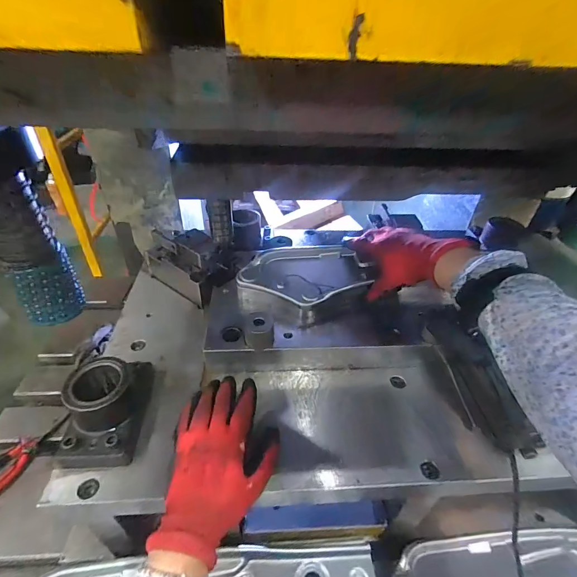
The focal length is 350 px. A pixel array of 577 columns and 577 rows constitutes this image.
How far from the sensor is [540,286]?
1.047 ft

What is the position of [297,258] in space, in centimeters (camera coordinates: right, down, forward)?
(1.5, -5.1, 58.0)

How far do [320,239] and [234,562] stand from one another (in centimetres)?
60.6

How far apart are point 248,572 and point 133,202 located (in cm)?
82.0

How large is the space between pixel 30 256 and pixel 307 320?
359mm

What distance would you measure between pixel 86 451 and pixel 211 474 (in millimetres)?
146

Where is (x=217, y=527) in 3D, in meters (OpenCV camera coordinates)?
(-0.068, 0.227, 0.331)

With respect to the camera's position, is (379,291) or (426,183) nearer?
(426,183)

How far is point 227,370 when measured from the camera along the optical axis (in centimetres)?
48.8

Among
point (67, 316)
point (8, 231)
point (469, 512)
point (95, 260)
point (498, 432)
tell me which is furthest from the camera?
point (95, 260)

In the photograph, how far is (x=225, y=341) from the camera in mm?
489

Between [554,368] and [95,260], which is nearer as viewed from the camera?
[554,368]

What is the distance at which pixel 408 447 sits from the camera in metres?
0.51

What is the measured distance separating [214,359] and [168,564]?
241 mm

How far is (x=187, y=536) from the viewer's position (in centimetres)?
32.5

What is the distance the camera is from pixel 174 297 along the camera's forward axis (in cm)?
61.3

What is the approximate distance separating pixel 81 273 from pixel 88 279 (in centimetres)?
4.1

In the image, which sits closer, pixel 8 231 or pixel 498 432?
pixel 8 231

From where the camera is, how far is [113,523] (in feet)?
1.32

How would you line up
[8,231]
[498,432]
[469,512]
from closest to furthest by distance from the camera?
[8,231]
[498,432]
[469,512]

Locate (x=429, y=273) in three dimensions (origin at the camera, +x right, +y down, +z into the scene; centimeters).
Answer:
(17.7, -1.9, 43.8)

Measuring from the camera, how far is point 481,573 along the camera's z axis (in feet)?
1.62

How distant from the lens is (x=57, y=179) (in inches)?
38.76
